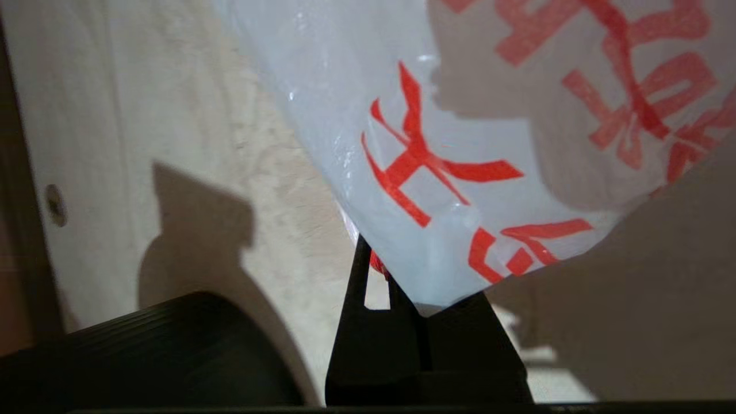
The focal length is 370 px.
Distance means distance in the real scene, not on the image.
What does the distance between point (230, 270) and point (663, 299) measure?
0.22 m

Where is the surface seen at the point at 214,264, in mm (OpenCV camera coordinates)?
(-103, 37, 248)

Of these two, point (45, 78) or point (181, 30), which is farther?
point (45, 78)

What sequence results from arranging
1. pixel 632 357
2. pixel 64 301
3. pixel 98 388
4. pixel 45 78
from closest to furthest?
pixel 632 357, pixel 98 388, pixel 45 78, pixel 64 301

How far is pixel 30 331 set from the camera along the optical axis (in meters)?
0.58

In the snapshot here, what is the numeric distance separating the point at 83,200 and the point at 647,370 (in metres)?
0.45

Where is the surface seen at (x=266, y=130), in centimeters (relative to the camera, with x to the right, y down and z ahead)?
(-5.2, -4.0, 18.8)

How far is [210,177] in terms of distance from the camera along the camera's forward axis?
227mm

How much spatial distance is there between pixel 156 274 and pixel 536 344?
29.2 centimetres

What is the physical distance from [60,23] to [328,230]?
31.3cm

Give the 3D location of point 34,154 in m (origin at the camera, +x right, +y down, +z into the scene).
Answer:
(-0.377, -0.062, 0.414)

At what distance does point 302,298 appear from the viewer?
0.666ft

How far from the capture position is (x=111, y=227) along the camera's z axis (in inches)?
13.24

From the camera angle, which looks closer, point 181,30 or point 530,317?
point 530,317

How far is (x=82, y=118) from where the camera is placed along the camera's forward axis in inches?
12.58

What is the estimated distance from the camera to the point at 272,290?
0.712ft

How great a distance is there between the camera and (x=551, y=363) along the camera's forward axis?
0.425ft

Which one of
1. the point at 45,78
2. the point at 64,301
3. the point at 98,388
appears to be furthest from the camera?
the point at 64,301

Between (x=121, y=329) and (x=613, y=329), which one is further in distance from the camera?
(x=121, y=329)

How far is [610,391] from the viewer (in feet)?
0.40

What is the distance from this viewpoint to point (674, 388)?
11.1cm

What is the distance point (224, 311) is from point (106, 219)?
7.24 inches

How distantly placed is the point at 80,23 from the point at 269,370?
29.5cm
